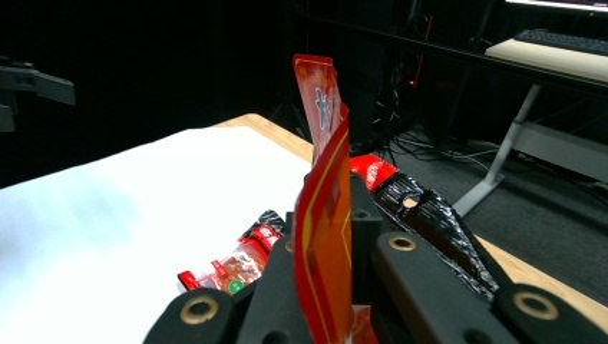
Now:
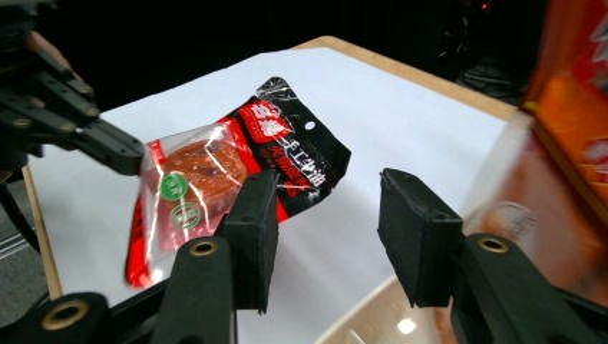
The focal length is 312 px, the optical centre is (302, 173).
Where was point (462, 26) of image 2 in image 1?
[394, 97]
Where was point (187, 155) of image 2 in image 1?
moved
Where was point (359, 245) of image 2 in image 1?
hidden
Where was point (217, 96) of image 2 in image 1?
[137, 171]
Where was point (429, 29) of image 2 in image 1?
[363, 100]
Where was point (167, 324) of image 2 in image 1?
on the gripper
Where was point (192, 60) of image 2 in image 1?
[138, 119]
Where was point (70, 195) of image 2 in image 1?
out of view
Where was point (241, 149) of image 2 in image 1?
moved
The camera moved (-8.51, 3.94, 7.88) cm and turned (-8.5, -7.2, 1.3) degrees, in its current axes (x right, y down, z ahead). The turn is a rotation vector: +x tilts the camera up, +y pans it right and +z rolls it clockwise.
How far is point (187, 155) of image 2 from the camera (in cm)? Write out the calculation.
In image 1: it moved, so can't triangulate
Depth ~ 20.6 cm
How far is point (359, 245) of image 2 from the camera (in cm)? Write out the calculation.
In image 1: hidden, so can't triangulate
Depth ~ 28.5 cm
